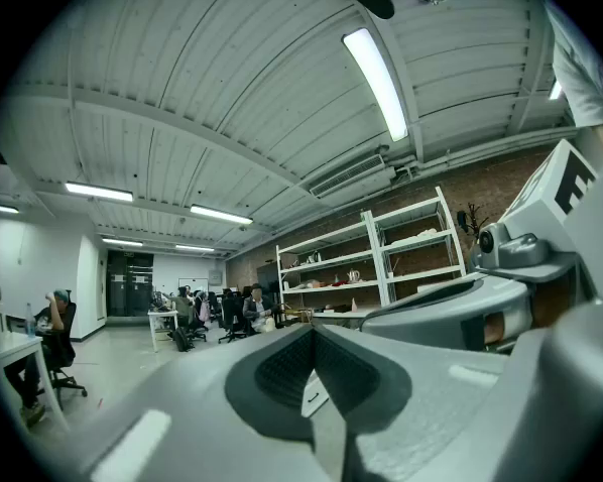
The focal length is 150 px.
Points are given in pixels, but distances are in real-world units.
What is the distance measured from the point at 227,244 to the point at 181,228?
1.800 m

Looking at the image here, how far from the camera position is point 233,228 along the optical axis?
4.188m

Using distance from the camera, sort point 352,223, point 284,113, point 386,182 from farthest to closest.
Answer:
point 352,223 > point 386,182 > point 284,113

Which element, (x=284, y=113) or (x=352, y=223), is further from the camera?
(x=352, y=223)

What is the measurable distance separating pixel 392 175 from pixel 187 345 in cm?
465.2

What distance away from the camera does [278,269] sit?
3044 mm

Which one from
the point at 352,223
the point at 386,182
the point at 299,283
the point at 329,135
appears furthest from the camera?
the point at 299,283

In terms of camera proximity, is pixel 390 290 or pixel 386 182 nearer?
pixel 390 290

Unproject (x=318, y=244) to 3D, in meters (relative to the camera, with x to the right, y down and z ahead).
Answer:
(0.316, 0.067, 2.880)

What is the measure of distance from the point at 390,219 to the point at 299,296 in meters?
2.498

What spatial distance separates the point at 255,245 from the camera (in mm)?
4852

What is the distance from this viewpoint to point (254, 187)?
2.616 m

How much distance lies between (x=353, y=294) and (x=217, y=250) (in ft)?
15.955

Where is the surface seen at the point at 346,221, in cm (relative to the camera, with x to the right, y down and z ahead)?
(87.9, -39.3, 291.0)

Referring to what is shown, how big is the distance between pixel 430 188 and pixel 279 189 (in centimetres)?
259.8

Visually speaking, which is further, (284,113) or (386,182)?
(386,182)

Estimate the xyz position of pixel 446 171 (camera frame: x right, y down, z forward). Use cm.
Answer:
(230.7, -116.6, 175.9)

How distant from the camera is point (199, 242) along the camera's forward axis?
454.4cm

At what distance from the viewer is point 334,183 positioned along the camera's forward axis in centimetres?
234.6

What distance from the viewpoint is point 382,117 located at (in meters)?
1.411

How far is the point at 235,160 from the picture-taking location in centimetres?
197.3

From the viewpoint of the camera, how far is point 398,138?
1301 mm

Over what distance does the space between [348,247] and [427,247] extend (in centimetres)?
133.8
